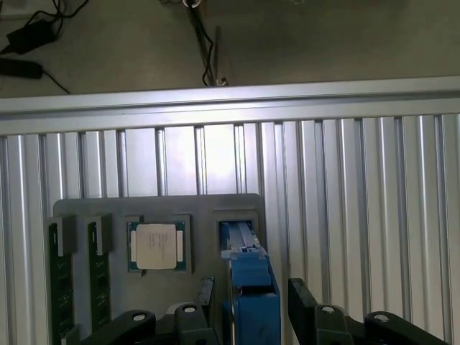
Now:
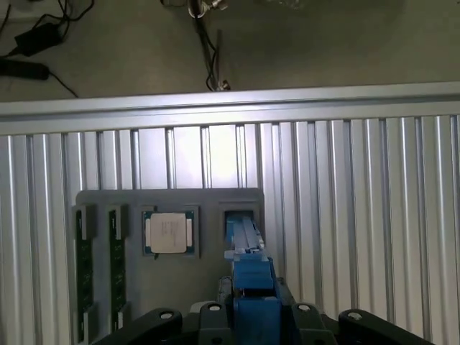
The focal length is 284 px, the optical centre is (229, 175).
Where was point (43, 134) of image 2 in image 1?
[18, 135]
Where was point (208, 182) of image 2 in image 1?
[203, 187]
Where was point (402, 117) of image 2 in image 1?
[420, 115]
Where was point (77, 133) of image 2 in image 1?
[57, 134]
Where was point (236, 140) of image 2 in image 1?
[234, 141]
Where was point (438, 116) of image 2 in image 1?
[459, 114]
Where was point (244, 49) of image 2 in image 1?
[243, 47]
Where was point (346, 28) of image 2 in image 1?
[348, 24]
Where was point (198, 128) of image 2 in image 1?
[191, 128]
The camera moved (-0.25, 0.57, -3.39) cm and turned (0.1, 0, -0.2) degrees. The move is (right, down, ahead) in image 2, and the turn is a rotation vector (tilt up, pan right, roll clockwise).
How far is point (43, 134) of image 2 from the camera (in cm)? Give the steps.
Match in image 1: (18, 135)
Lens distortion: small
Without the rotation = (18, 135) rotated by (-0.1, 0, 0.2) degrees = (18, 135)
Parallax in x = 18 - 43 = -25 px
Pixels from centre = 18 - 229 = -211 px
Depth = (focal length × move right - pixels from centre × move ahead) / parallax = (284 × (-0.25) - (-211) × (-3.39)) / (-25) = (-71 - 715.29) / (-25) = -786.29 / (-25) = 31.5 cm
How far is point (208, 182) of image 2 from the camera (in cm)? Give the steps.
Match in image 1: (203, 187)
Lens distortion: small
Without the rotation = (203, 187) rotated by (-0.1, 0, 0.2) degrees = (203, 187)
Parallax in x = 203 - 208 = -5 px, too small to triangulate
Depth by eye ≈ 31.5 cm
